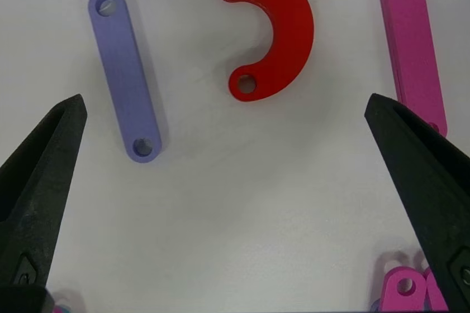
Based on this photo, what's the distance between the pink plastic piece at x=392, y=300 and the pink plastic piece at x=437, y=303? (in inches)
about 0.9 inches
